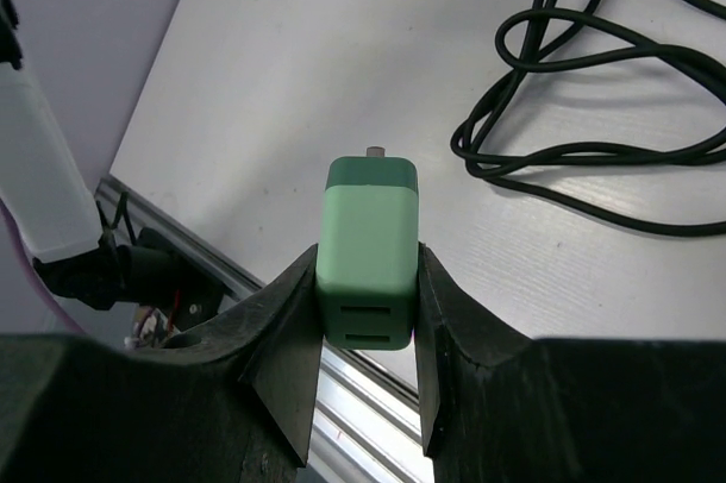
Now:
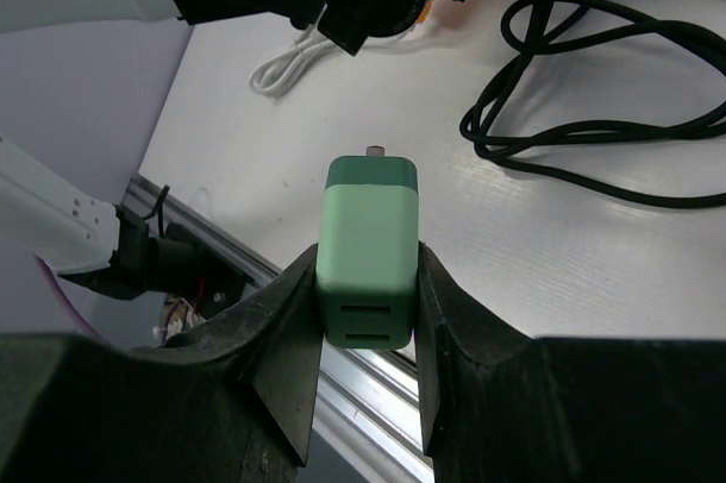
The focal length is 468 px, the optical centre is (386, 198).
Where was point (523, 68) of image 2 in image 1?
[516, 84]
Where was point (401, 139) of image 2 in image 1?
[389, 151]
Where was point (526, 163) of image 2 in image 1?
[519, 182]
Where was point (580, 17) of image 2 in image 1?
[573, 34]
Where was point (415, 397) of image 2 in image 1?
[400, 421]
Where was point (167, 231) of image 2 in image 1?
[140, 237]
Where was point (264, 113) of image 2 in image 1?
[245, 117]
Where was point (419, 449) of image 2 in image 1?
[403, 475]
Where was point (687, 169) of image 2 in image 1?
[683, 196]
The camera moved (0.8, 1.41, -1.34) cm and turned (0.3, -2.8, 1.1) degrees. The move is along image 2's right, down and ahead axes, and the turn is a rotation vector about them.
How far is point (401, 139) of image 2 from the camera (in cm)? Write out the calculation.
In image 1: (389, 151)
Lens distortion: small
With the camera's turn undone = (389, 151) rotated by (-0.3, 2.8, -1.1) degrees = (411, 153)
Shift in y = 153 − 139 = 14 px
Pixels from centre = 153 − 198 = -45 px
Depth = (focal length × move down − pixels from centre × move ahead) ÷ shift = (468 × 1.41 − (-45) × (-1.34)) ÷ 14 = (659.88 − 60.3) ÷ 14 = 599.58 ÷ 14 = 42.8 cm
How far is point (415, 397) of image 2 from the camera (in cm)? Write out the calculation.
In image 1: (400, 421)
Lens distortion: small
With the camera's turn undone = (400, 421) rotated by (-0.3, 2.8, -1.1) degrees = (427, 424)
Shift in y = 424 − 397 = 27 px
Pixels from centre = 424 − 198 = 226 px
Depth = (focal length × move down − pixels from centre × move ahead) ÷ shift = (468 × 1.41 − 226 × (-1.34)) ÷ 27 = (659.88 − (-302.84)) ÷ 27 = 962.72 ÷ 27 = 35.7 cm
